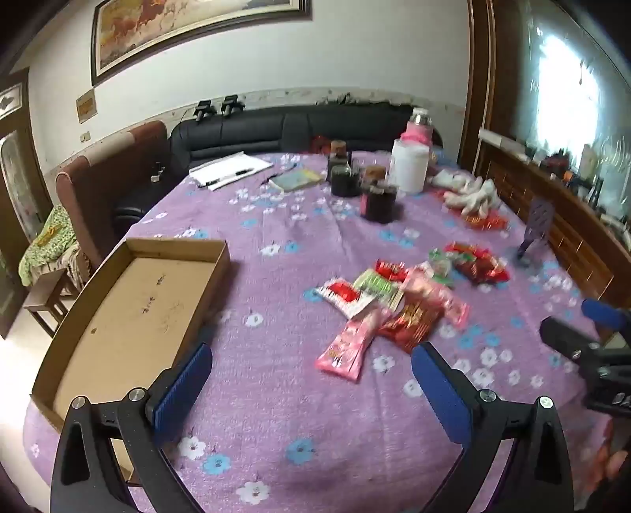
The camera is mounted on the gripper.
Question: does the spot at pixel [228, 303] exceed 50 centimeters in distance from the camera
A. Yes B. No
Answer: B

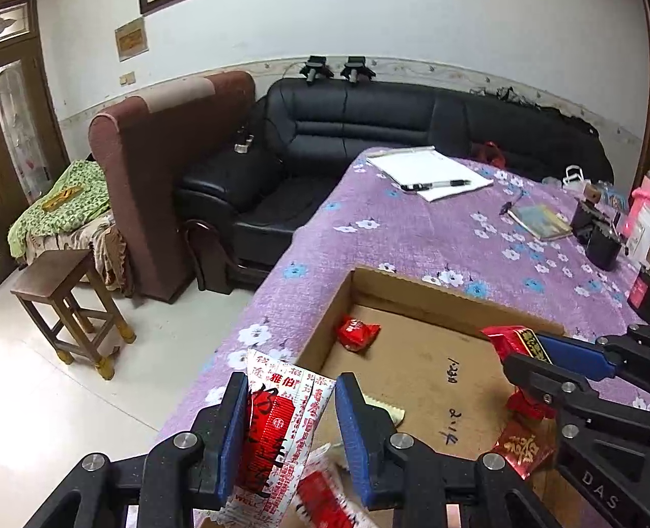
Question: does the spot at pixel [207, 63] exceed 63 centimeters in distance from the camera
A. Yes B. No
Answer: A

